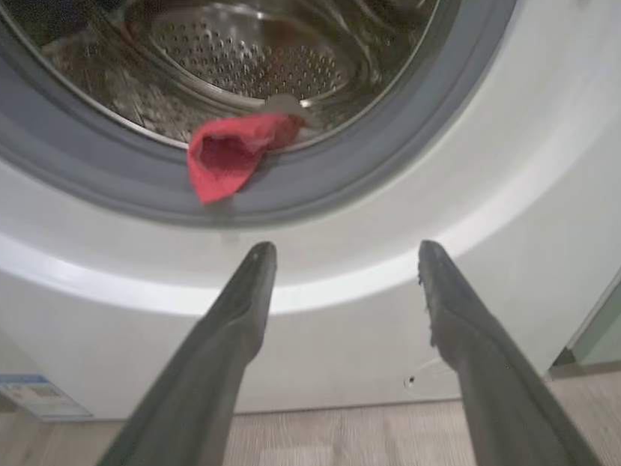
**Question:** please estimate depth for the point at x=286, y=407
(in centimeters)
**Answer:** 45.1 cm

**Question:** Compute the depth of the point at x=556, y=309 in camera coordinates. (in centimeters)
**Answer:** 30.6 cm

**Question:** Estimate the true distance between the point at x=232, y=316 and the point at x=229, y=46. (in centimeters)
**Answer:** 50.4 cm

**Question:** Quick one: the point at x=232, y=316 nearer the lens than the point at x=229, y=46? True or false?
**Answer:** True

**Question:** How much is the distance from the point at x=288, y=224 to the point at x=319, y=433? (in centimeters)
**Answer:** 31.3 cm

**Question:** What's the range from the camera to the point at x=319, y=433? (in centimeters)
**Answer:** 46.2 cm

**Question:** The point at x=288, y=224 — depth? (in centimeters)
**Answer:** 27.3 cm

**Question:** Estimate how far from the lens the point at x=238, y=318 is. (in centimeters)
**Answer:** 8.4 cm

